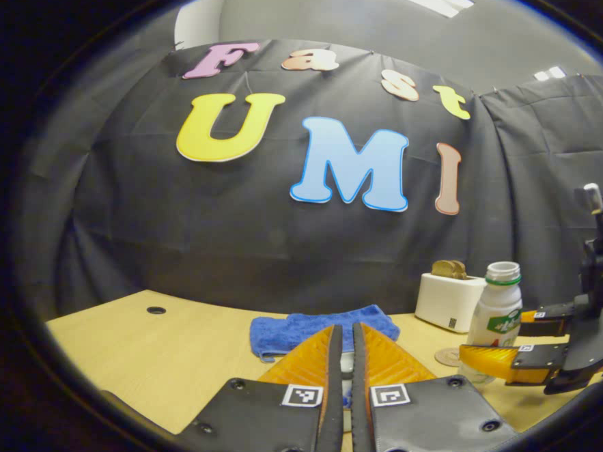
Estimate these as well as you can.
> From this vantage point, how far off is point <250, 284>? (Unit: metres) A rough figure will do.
0.60 metres.
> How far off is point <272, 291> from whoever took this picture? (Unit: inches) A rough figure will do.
24 inches.
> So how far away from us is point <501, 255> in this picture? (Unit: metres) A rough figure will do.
0.61 metres.
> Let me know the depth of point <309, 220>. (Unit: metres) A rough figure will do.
0.61 metres.
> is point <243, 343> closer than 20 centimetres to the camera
No.
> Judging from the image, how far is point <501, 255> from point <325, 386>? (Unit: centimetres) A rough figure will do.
97 centimetres.
